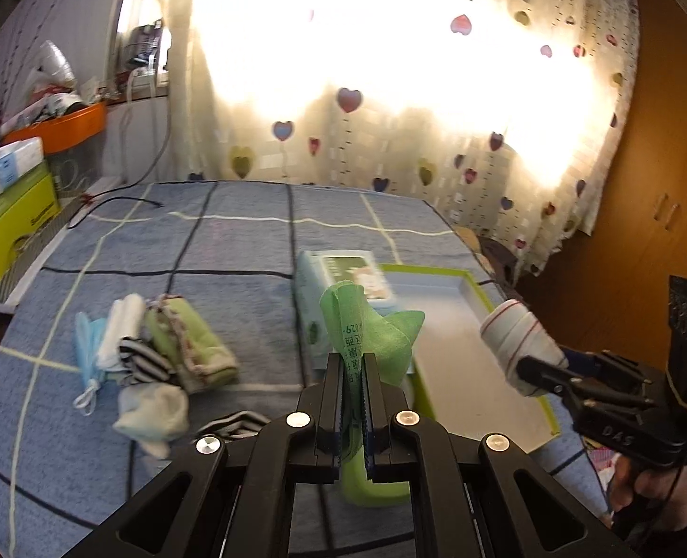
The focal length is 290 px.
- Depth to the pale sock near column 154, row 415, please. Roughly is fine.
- 17 centimetres
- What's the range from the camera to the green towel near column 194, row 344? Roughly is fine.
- 23 centimetres
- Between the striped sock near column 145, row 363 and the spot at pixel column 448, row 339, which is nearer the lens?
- The striped sock near column 145, row 363
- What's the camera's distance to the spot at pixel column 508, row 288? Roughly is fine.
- 84 centimetres
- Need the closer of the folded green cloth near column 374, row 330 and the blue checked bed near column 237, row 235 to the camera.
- The folded green cloth
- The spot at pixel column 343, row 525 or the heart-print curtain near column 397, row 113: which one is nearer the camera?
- The spot at pixel column 343, row 525
